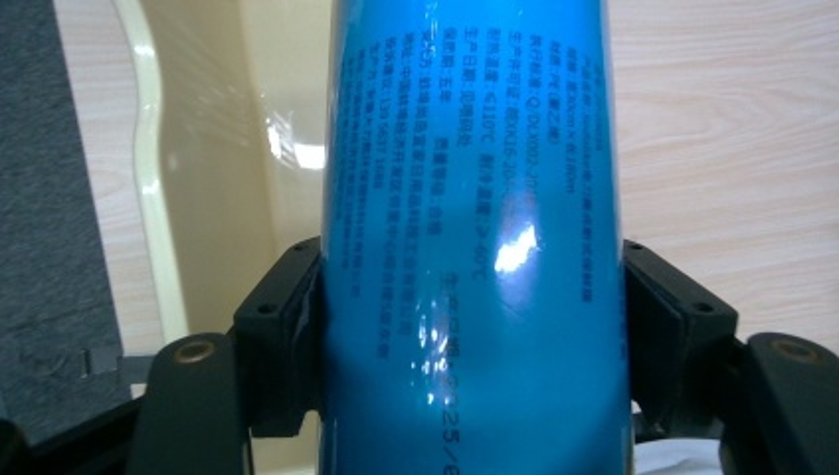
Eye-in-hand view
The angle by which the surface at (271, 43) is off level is 1 degree.
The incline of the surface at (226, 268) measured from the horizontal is 86 degrees.
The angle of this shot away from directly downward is 9 degrees.
